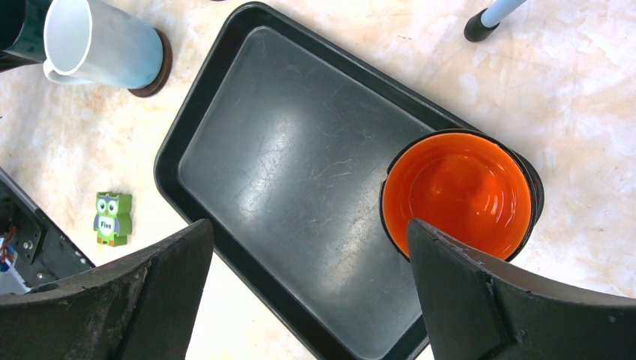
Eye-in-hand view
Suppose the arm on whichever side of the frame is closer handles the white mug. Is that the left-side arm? Yes
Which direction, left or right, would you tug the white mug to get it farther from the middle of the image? Left
